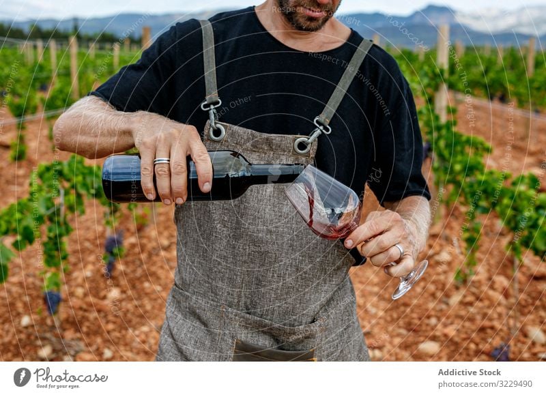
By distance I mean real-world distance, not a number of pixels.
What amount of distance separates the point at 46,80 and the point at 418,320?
31.7 feet

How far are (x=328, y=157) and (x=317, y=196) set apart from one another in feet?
0.85

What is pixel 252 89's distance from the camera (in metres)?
1.31

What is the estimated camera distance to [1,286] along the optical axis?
3121 millimetres

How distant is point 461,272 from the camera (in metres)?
3.44

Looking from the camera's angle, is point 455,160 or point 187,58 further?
point 455,160

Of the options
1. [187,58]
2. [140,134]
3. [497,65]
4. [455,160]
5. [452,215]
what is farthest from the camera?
[497,65]

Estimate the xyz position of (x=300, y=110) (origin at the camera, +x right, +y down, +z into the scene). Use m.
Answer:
(0.07, -0.22, 1.32)

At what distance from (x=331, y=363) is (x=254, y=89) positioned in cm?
74

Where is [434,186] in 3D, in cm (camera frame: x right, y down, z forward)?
(139, -9, 443)

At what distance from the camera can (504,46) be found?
93.9ft

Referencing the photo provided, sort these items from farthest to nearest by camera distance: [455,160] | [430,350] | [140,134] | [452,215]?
[452,215], [455,160], [430,350], [140,134]

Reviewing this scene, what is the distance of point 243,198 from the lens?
1308mm

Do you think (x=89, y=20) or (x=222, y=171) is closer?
(x=222, y=171)

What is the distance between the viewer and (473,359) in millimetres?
2674

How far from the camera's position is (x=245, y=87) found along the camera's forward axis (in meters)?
1.31

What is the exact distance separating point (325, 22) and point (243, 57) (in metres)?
0.23

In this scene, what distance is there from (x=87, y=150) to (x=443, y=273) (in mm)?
2962

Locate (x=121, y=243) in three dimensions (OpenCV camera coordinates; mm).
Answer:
(-996, 306, 3391)

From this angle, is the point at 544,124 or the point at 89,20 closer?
the point at 89,20

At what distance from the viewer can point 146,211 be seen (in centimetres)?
421

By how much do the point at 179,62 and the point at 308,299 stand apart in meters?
0.71

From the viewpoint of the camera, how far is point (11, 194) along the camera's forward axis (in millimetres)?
4922
